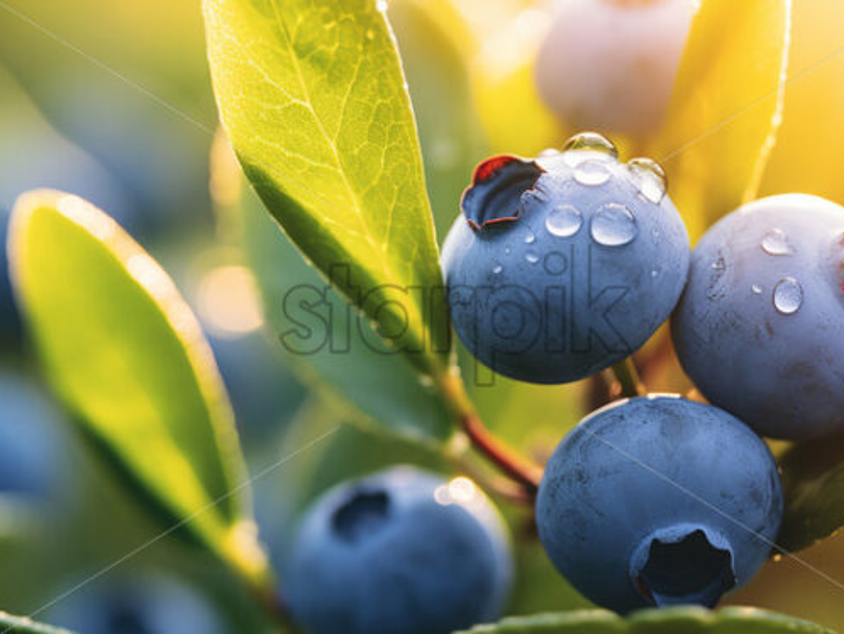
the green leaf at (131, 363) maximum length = 0.030 metres.
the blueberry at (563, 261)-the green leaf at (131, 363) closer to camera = The blueberry.
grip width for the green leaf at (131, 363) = 0.011 metres.
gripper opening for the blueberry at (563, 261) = 0.014 metres.
